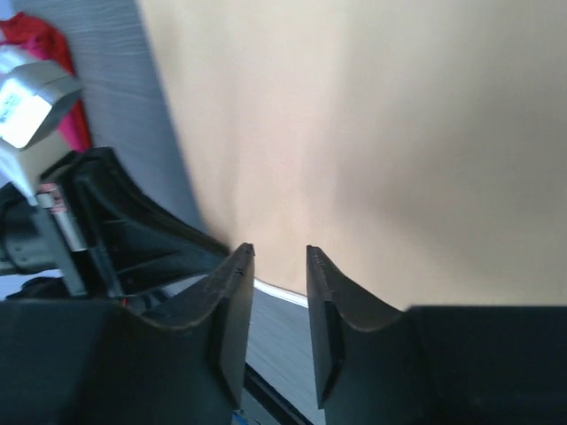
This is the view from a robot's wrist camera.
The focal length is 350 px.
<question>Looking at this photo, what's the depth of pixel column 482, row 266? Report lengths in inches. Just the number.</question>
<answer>5.6</answer>
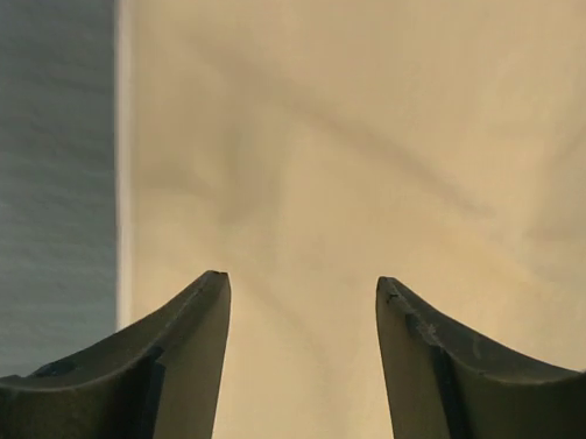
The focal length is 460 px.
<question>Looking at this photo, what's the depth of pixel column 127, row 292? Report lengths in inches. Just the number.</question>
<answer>9.2</answer>
